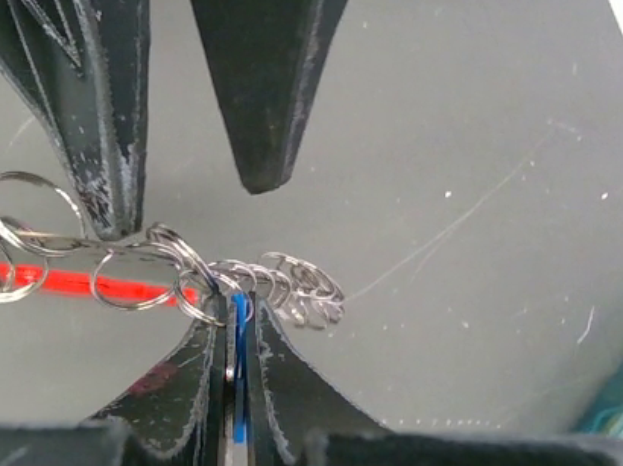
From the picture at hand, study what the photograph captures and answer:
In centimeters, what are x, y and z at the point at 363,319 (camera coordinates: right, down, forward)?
(4.0, 6.8, 47.5)

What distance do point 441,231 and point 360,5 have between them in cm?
21.7

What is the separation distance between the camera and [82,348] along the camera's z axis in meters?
0.39

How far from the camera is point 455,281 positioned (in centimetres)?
51.9

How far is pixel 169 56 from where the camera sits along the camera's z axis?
45.7 cm

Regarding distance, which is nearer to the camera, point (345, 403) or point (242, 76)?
point (345, 403)

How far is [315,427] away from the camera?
75mm

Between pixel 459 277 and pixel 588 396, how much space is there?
16.3 centimetres

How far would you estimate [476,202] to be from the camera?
548 millimetres

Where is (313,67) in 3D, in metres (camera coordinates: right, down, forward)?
(0.000, -0.036, 0.130)

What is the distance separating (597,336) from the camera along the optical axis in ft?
1.87

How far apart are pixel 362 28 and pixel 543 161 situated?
0.22 m

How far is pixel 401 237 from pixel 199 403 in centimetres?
43.3

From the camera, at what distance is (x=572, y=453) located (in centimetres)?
3.5

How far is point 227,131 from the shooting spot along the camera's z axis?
150mm

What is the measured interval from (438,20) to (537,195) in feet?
0.62

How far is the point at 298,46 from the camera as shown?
0.12 m

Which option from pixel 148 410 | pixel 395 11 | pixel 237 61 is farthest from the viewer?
pixel 395 11

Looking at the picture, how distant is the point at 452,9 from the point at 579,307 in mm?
306

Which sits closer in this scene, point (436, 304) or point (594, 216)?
point (436, 304)

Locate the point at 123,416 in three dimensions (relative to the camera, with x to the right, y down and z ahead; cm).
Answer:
(-2.4, 2.4, 7.6)

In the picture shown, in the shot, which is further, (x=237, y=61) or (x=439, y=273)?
(x=439, y=273)

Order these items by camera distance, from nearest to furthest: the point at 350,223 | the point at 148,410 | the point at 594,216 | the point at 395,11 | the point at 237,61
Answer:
the point at 148,410, the point at 237,61, the point at 350,223, the point at 395,11, the point at 594,216
